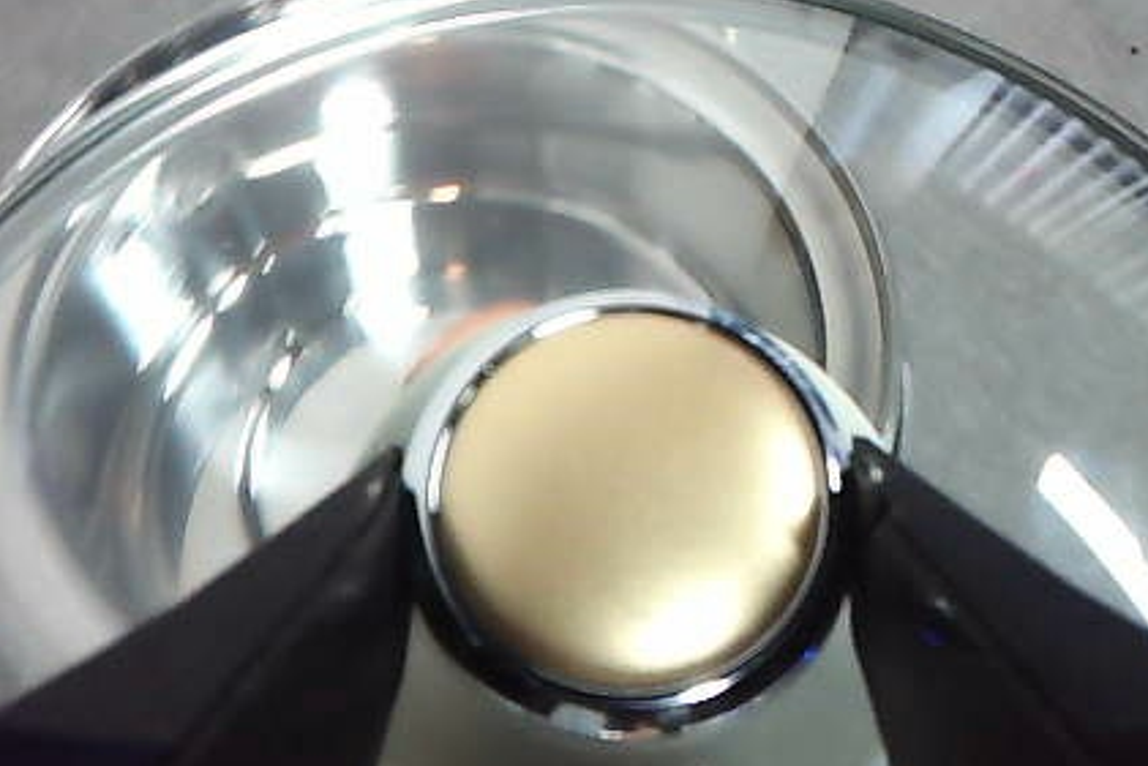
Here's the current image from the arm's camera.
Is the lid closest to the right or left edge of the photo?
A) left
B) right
B
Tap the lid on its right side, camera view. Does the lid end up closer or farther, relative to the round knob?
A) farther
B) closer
B
